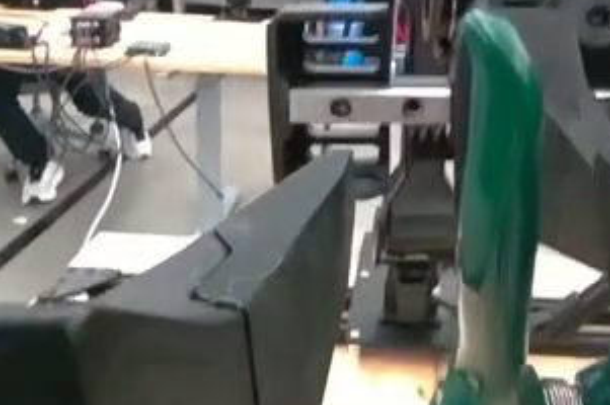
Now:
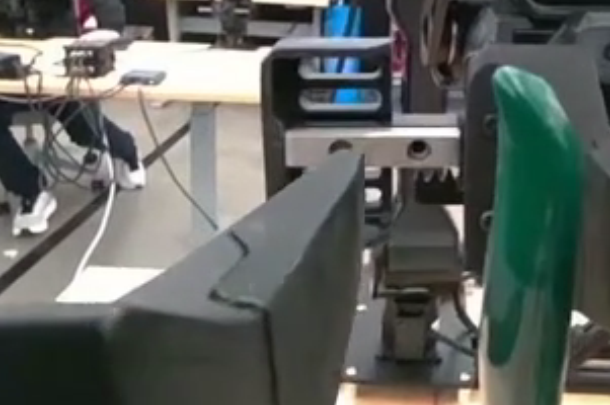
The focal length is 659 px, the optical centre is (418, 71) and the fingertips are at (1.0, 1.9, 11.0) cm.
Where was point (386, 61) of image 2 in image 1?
[386, 29]
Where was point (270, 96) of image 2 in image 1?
[275, 57]
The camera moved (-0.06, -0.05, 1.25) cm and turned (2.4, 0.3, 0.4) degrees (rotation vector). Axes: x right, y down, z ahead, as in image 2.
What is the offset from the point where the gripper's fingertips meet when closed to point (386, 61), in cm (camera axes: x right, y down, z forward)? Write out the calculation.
Match in image 1: (386, 29)
Lens distortion: small
Without the rotation = (386, 29) rotated by (-2.4, -0.3, -0.4) degrees = (382, 57)
Parallax in x = 382 − 386 = -4 px, too small to triangulate
Depth by eye ≈ 17.4 cm
Right of the camera = (x − centre x) × depth ÷ focal length = (386 − 418) × 17.4 ÷ 659 = -0.8 cm
Down from the camera = (y − centre y) × depth ÷ focal length = (61 − 71) × 17.4 ÷ 659 = -0.3 cm
Offset = (right, down, depth) − fingertips = (-0.8, -0.3, 17.4) − (1.0, 1.9, 11.0) = (-1.8, -2.2, 6.4) cm
Between the fingers? no
